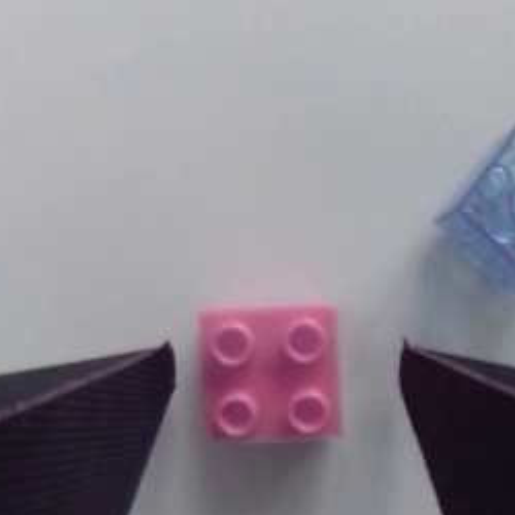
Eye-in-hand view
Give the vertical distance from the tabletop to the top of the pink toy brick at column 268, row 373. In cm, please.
2.2

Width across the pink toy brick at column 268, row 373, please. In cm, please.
3.0

